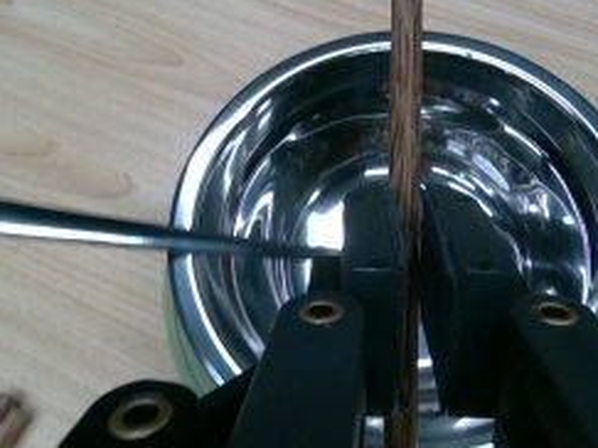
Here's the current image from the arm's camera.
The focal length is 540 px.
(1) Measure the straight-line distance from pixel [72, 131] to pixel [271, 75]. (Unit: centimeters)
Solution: About 10.9 cm apart.
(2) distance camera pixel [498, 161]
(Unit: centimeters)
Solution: It's roughly 17.8 cm from the lens.
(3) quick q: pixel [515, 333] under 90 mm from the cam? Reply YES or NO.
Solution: YES
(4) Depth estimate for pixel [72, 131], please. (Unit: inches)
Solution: 9.4 in, roughly.
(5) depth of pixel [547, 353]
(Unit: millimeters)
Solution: Approximately 62 mm.
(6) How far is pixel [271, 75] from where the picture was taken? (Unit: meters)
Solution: It's 0.175 m away.
